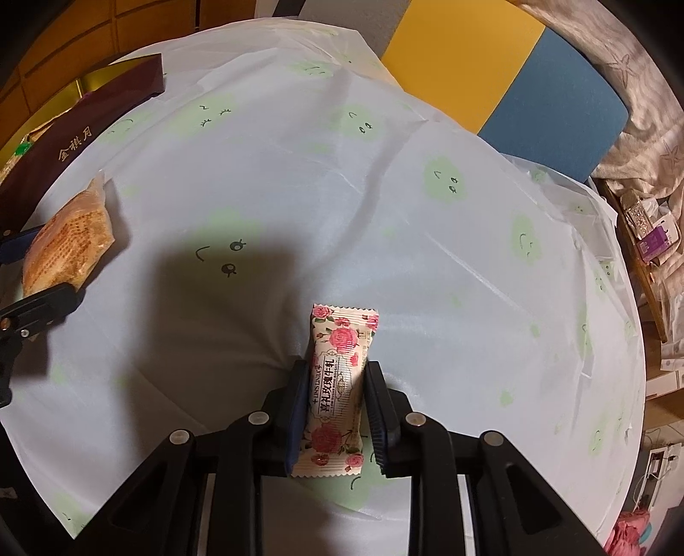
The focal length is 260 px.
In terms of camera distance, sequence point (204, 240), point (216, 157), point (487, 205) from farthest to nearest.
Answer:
point (487, 205) > point (216, 157) > point (204, 240)

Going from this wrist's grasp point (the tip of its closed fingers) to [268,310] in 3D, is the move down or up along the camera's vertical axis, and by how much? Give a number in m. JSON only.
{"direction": "up", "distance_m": 0.030}

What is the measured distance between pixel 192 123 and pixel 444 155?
232 millimetres

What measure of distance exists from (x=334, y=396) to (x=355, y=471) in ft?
0.120

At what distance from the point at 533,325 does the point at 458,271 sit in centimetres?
8.4

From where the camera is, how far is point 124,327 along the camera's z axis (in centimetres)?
10.1

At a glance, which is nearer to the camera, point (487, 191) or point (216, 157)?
point (216, 157)

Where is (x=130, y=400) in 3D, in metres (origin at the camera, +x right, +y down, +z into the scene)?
(-0.098, 0.049, 0.090)

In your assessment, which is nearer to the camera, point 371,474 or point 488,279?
point 371,474

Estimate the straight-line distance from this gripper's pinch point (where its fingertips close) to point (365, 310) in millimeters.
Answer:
33

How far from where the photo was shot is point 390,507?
98mm

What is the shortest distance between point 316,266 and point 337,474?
0.103 meters

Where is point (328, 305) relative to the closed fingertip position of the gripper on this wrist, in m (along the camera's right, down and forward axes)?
(-0.005, -0.033, 0.002)

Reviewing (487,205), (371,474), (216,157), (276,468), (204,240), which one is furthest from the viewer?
(487,205)

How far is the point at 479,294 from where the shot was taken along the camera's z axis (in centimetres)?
16.0

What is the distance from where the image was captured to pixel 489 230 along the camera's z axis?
0.188m

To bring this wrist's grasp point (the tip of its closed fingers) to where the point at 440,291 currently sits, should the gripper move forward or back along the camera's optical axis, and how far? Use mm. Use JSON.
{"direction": "forward", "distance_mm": 23}

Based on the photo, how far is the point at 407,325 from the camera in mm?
138

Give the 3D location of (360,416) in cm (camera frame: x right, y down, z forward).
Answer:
(1.1, 5.1, 10.6)

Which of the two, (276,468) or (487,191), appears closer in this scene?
(276,468)

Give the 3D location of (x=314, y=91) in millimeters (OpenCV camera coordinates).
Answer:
(-22, -212, 208)

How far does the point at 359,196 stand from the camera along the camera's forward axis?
0.540 ft

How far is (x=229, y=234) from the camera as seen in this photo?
133 millimetres

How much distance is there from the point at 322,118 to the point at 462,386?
0.231 m

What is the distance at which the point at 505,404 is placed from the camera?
0.133m

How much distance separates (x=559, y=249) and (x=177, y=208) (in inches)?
14.19

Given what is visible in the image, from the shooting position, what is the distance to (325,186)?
0.527 ft
